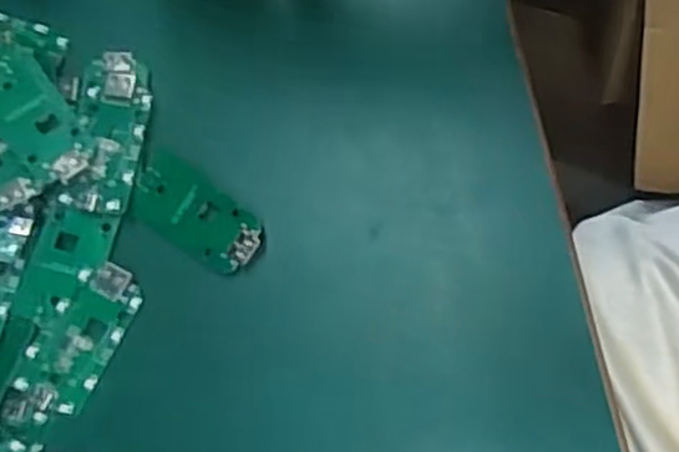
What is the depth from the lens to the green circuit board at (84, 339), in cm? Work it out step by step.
Edges: (65, 273), (65, 415)
Actual size across the view ~ 5.9 cm
Apparent size = 415 - 273 = 142 px
Focal length ~ 830 px
Distance = focal length * actual size / apparent size = 830 * 5.9 / 142 = 34.5 cm
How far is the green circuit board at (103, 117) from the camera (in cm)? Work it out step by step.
Edges: (115, 50), (98, 213)
Actual size across the view ~ 7.2 cm
Apparent size = sqrt((115 - 98)**2 + (213 - 50)**2) = 164 px
Distance = focal length * actual size / apparent size = 830 * 7.2 / 164 = 36.4 cm
